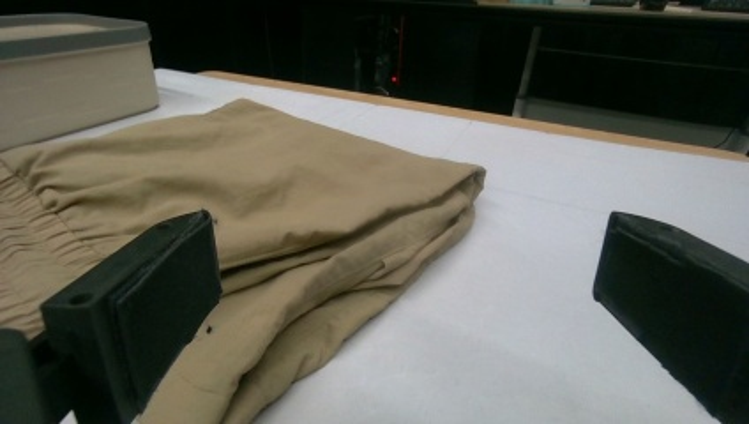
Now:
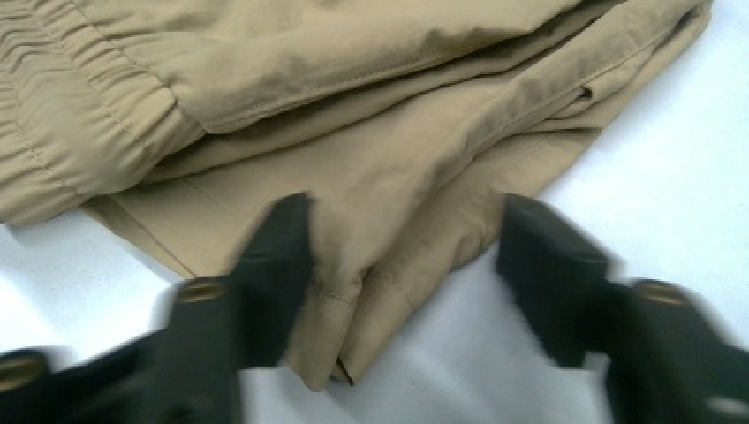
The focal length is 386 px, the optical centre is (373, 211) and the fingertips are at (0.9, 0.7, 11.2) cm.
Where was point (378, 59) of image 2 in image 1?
[255, 248]
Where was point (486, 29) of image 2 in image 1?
[321, 231]
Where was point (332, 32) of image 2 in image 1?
[230, 233]
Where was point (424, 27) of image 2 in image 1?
[284, 231]
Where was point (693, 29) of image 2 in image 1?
[453, 229]
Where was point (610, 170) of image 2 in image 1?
[411, 310]
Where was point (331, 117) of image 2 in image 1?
[229, 284]
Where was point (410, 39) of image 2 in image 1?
[275, 237]
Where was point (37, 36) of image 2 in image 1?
[28, 239]
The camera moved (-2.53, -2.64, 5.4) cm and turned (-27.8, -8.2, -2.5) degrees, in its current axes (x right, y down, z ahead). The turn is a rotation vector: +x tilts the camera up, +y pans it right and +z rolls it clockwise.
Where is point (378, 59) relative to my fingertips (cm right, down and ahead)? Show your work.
In image 1: (255, 248)
Lens distortion: small
Corrected for the turn = (255, 248) rotated by (27.8, 8.2, 2.5) degrees = (310, 50)
Parallax in x = 310 − 378 = -68 px
Pixels from centre = 310 − 373 = -63 px
Depth = (focal length × move right − pixels from centre × move ahead) ÷ parallax = (386 × (-2.53) − (-63) × 5.4) ÷ (-68) = (-976.58 − (-340.2)) ÷ (-68) = -636.38 ÷ (-68) = 9.4 cm
Right of the camera = (x − centre x) × depth ÷ focal length = (378 − 373) × 9.4 ÷ 386 = 0.1 cm
Down from the camera = (y − centre y) × depth ÷ focal length = (59 − 211) × 9.4 ÷ 386 = -3.7 cm
Offset = (right, down, depth) − fingertips = (0.1, -3.7, 9.4) − (0.9, 0.7, 11.2) = (-0.8, -4.4, -1.8) cm
Is that point where the fingertips would close? no
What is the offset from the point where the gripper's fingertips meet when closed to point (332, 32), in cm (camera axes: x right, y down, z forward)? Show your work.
In image 1: (230, 233)
Lens distortion: small
Corrected for the turn = (230, 233) rotated by (27.8, 8.2, 2.5) degrees = (284, 32)
Parallax in x = 284 − 332 = -48 px
Pixels from centre = 284 − 373 = -89 px
Depth = (focal length × move right − pixels from centre × move ahead) ÷ parallax = (386 × (-2.53) − (-89) × 5.4) ÷ (-48) = (-976.58 − (-480.6)) ÷ (-48) = -495.98 ÷ (-48) = 10.3 cm
Right of the camera = (x − centre x) × depth ÷ focal length = (332 − 373) × 10.3 ÷ 386 = -1.1 cm
Down from the camera = (y − centre y) × depth ÷ focal length = (32 − 211) × 10.3 ÷ 386 = -4.8 cm
Offset = (right, down, depth) − fingertips = (-1.1, -4.8, 10.3) − (0.9, 0.7, 11.2) = (-2.0, -5.5, -0.9) cm
Is that point where the fingertips would close? no
